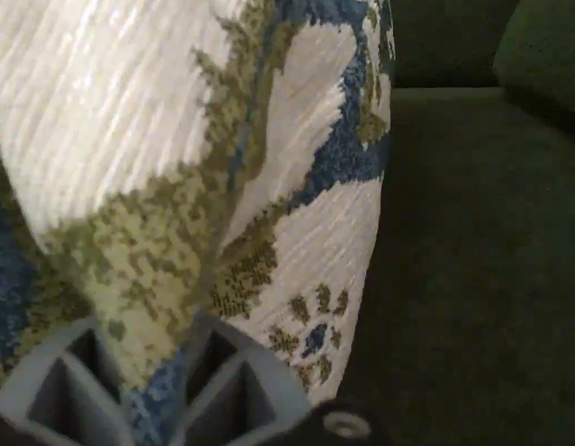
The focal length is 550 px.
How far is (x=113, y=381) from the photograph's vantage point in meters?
0.086

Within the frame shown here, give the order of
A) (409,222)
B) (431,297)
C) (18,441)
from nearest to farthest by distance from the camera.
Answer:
(18,441) < (431,297) < (409,222)

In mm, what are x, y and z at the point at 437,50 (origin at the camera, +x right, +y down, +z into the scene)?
(168, -185, 610)

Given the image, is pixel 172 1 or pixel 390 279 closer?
pixel 172 1

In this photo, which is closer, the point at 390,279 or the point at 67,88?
the point at 67,88

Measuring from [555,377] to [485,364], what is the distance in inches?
1.07

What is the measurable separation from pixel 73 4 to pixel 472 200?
1.014 ft

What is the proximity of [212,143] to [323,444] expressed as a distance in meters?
0.046

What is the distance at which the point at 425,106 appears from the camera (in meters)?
0.534

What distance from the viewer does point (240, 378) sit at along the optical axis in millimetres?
91

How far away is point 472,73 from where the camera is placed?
0.615 meters

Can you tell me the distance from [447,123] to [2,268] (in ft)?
1.447

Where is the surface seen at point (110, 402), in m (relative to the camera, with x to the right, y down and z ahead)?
(-0.026, 0.028, 0.081)

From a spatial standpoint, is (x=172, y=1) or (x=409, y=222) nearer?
(x=172, y=1)

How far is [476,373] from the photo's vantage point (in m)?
0.235

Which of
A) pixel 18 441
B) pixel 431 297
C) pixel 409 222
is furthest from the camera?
pixel 409 222

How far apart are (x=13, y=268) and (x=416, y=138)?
1.333 ft

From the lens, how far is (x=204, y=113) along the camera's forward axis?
8.4 centimetres

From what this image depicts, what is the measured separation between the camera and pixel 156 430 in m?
0.081

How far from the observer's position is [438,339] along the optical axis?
0.254m

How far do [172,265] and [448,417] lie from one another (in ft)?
0.563

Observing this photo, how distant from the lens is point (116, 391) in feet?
0.280

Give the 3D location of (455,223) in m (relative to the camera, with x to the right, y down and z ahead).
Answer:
(0.097, 0.000, 0.332)
